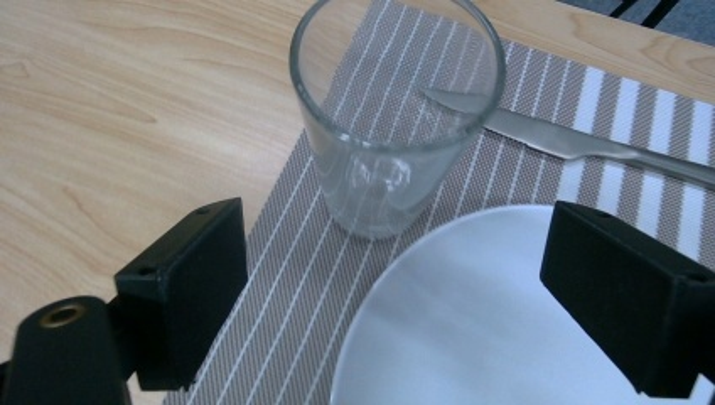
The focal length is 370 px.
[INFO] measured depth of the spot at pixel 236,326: 7 in
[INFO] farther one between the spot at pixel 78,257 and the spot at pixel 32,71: the spot at pixel 32,71
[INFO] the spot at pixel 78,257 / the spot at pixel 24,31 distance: 7 in
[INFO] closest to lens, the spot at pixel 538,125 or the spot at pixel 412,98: the spot at pixel 412,98
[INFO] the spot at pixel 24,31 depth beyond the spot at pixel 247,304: 2 in
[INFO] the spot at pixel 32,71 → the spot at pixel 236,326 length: 8 in
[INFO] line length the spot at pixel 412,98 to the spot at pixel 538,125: 4 in
